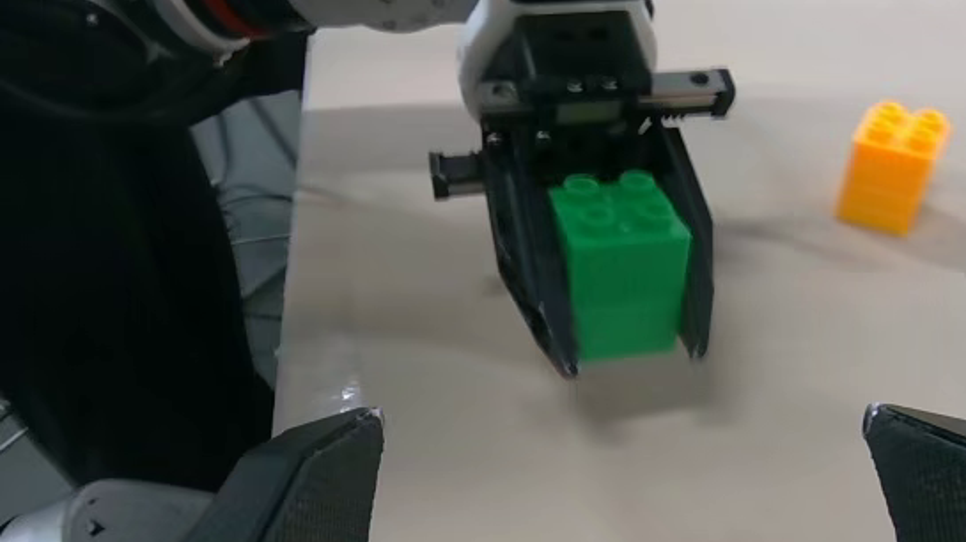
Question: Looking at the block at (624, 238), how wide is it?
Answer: Roughly 0.034 m.

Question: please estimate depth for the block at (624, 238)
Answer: Roughly 0.187 m.

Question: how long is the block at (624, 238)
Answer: Roughly 0.052 m.

